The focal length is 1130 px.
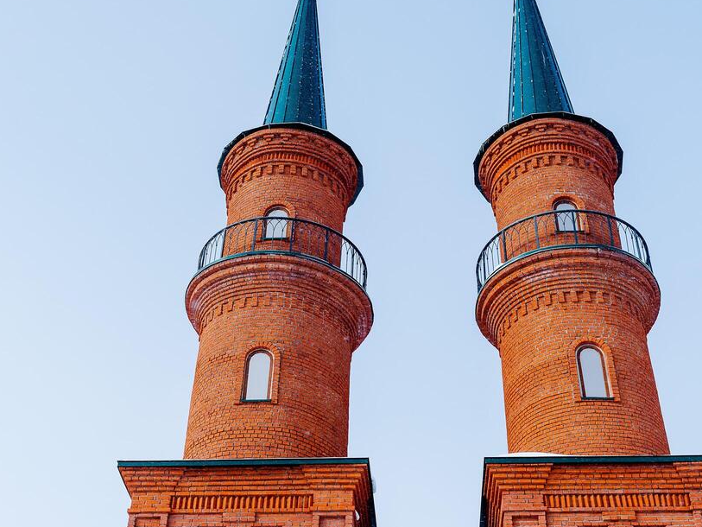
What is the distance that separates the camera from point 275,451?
16.1 metres

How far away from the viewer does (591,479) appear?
15069mm

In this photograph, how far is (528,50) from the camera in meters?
22.8

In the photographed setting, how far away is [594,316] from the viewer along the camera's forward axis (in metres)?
17.2

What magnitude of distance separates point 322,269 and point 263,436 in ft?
10.1

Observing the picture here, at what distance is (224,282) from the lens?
59.3 ft

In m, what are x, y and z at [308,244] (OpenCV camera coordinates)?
(-0.70, -0.32, 18.71)

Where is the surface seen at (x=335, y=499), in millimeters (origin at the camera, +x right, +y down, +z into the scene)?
(-203, 3099, 14937)

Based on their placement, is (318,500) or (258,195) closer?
(318,500)

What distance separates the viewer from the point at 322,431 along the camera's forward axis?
16790 mm

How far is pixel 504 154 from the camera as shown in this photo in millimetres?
20009

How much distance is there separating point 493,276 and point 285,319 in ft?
11.2

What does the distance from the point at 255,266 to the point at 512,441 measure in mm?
4832

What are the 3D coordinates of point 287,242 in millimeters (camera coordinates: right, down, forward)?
(-1046, -347, 18514)

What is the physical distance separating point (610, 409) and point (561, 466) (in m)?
1.49

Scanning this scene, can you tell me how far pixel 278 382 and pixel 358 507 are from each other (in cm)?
230

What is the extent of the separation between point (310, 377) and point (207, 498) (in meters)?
2.75

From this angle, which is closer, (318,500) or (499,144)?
(318,500)

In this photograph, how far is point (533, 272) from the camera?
1772 cm

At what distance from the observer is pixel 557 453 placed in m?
15.8
